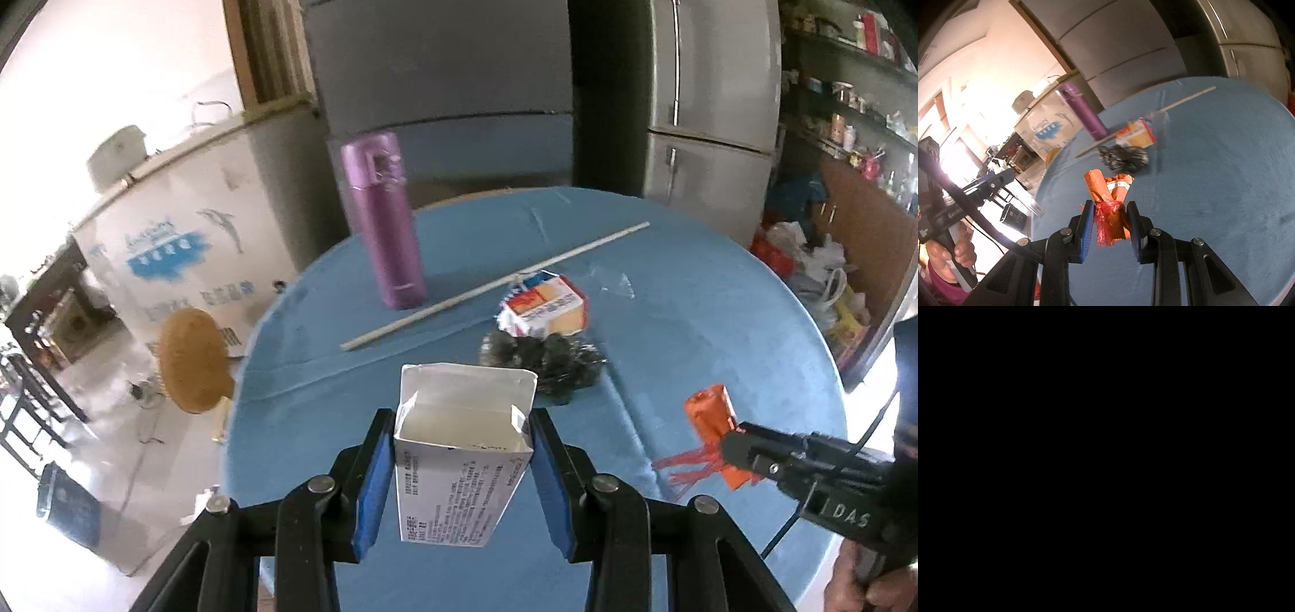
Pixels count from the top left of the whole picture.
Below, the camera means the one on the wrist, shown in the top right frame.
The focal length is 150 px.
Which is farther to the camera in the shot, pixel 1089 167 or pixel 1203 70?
pixel 1203 70

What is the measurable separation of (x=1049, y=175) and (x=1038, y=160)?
263.7 cm

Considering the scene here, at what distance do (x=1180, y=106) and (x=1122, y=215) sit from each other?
16.26 inches

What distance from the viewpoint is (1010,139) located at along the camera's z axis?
204.0 cm

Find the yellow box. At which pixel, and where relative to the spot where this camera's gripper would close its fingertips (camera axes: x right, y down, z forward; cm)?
[1137,134], offset (6.5, -11.0, 19.2)

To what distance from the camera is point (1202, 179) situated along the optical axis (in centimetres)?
21.2

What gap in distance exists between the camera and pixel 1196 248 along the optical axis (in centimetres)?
6.1

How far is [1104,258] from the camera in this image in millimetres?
208

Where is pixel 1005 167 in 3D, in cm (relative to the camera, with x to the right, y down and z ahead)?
(-15.2, 0.2, 17.5)

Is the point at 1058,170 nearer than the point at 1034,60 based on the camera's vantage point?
Yes

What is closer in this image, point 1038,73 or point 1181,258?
point 1181,258

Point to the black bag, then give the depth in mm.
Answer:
(1125, 157), 295 mm

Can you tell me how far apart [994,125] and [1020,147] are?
1.059 meters

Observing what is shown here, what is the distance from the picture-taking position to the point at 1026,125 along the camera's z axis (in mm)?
1397

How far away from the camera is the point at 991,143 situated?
12.155 ft

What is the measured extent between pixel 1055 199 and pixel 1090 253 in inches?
8.65

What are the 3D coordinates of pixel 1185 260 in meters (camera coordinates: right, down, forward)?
(0.045, 0.055, 0.062)

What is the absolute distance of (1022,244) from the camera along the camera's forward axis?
0.065 m

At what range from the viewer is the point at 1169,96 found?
0.466 meters
